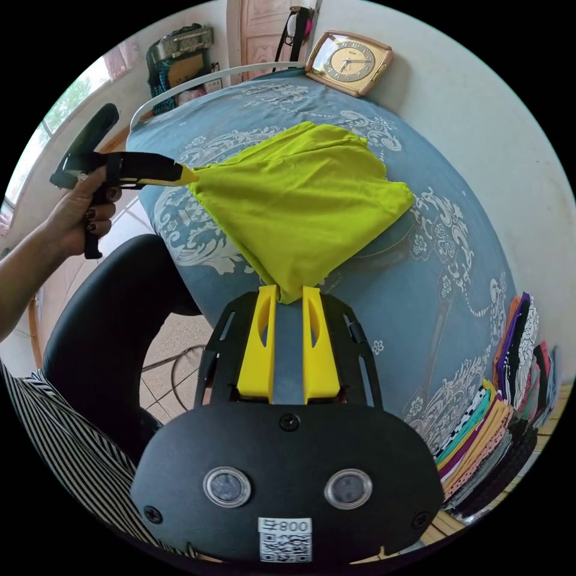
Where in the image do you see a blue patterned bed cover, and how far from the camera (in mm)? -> (x=384, y=311), 272 mm
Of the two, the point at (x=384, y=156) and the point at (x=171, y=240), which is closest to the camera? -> The point at (x=171, y=240)
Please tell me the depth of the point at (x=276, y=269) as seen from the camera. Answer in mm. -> 232 mm
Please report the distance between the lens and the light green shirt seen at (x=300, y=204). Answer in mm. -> 253 mm
